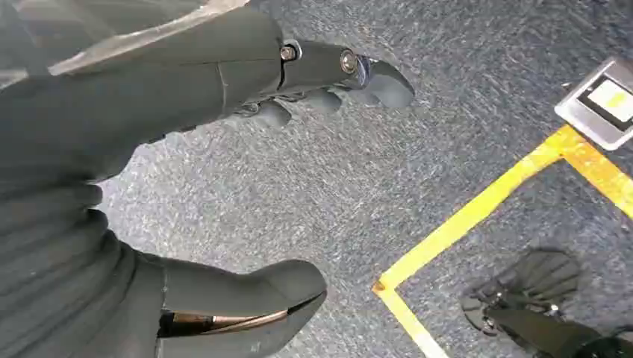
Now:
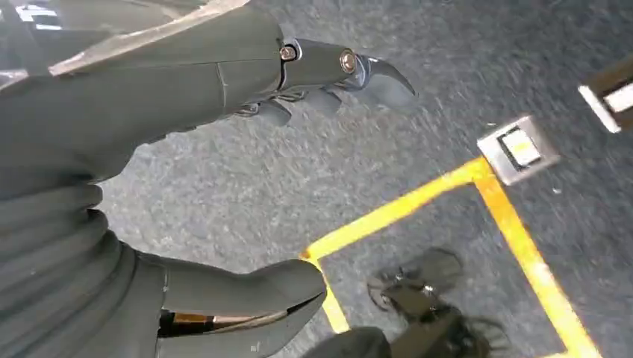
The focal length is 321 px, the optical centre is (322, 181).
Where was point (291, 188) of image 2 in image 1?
[345, 216]
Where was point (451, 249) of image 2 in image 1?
[556, 245]
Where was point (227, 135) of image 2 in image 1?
[265, 177]
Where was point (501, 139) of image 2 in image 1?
[585, 97]
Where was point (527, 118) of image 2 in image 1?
[614, 63]
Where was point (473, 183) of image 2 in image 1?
[563, 159]
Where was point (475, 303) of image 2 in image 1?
[613, 307]
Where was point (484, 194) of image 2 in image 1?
[582, 168]
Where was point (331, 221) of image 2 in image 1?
[400, 244]
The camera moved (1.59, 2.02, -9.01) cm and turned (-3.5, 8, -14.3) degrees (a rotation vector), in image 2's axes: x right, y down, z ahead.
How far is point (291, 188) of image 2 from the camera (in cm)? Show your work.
Same point in image 1: (345, 216)
Lens distortion: small
Without the rotation = (345, 216) rotated by (3.5, -8, 14.3) degrees = (294, 195)
Shift in y = 195 - 188 = 7 px, too small to triangulate
Depth by eye ≈ 94.6 cm
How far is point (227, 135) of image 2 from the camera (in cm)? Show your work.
Same point in image 1: (265, 177)
Lens distortion: small
Without the rotation = (265, 177) rotated by (3.5, -8, 14.3) degrees = (223, 137)
Shift in x = 223 - 227 = -4 px, too small to triangulate
Depth by eye ≈ 103.2 cm
